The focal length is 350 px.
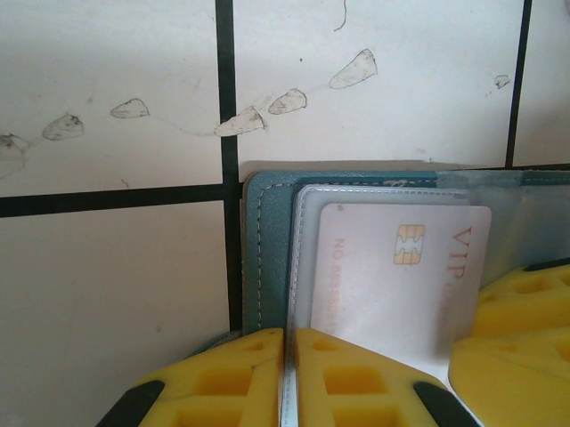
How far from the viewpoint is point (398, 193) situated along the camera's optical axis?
0.320 ft

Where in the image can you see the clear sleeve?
[305,267]

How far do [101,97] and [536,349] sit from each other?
114 mm

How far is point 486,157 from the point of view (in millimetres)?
117

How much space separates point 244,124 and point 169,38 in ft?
0.08

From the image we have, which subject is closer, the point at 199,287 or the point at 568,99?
the point at 199,287

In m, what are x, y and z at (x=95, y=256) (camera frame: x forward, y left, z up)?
(0.075, 0.040, -0.009)

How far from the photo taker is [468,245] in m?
0.11

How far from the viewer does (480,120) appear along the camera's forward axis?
113 millimetres

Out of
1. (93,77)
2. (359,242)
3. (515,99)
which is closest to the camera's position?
(93,77)

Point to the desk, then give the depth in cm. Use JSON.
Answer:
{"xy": [107, 294], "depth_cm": 7.8}

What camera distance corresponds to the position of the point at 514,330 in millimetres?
105

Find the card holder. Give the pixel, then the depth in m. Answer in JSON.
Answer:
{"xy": [265, 258], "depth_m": 0.089}

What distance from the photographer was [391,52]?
0.313 feet

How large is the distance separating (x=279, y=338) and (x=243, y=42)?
68 millimetres

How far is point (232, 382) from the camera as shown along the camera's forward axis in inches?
2.81

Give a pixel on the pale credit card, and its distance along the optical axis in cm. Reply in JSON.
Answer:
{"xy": [392, 285], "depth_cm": 10.1}

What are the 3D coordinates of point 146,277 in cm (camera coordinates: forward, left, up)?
(8.1, 3.1, -1.4)

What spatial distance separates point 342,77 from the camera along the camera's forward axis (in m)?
0.09

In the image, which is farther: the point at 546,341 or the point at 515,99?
the point at 515,99

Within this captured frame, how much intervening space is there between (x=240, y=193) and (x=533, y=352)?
8.0 cm
